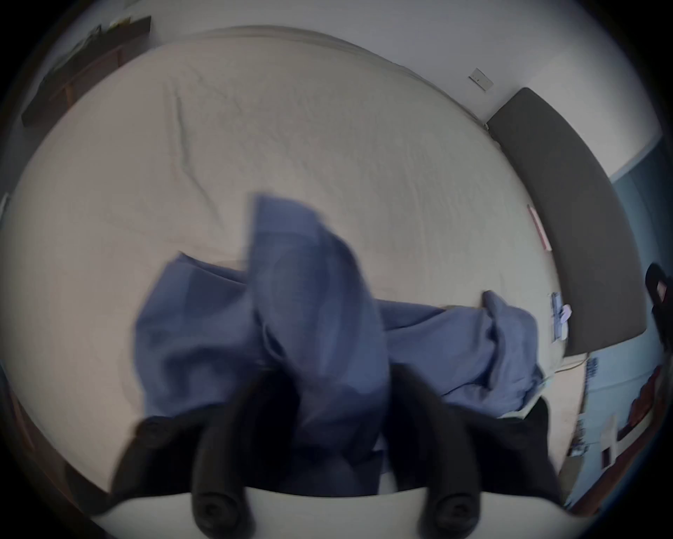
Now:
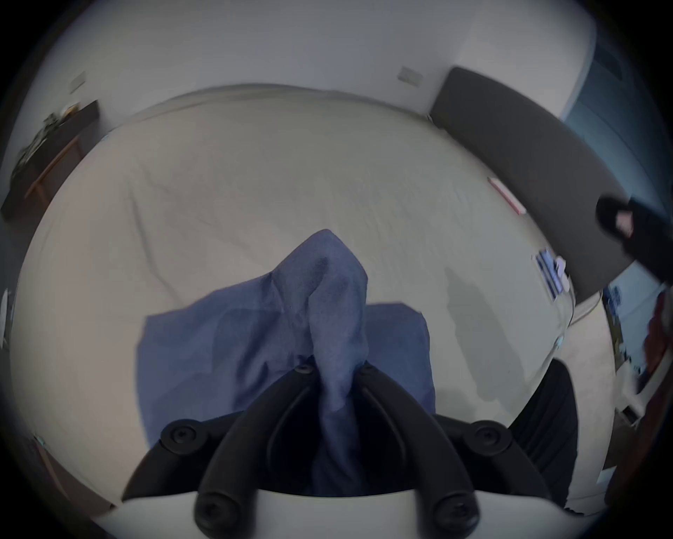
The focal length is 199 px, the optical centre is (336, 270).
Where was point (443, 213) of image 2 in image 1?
[495, 220]
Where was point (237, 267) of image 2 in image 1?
[305, 193]
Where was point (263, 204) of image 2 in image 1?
[341, 139]
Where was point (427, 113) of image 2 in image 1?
[485, 121]
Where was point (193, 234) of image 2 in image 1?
[251, 142]
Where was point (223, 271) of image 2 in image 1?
[286, 193]
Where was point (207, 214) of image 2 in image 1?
[273, 127]
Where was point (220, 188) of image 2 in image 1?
[291, 108]
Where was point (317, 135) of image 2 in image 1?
[392, 99]
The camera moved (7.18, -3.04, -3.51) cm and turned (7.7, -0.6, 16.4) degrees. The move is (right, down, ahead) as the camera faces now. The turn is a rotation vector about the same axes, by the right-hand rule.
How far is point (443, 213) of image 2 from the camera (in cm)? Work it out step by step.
Same point in image 1: (495, 220)
Lens distortion: too large to triangulate
Estimated depth ≈ 36.5 cm
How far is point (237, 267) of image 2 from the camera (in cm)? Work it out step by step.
Same point in image 1: (305, 193)
Lens distortion: too large to triangulate
Estimated depth ≈ 20.6 cm
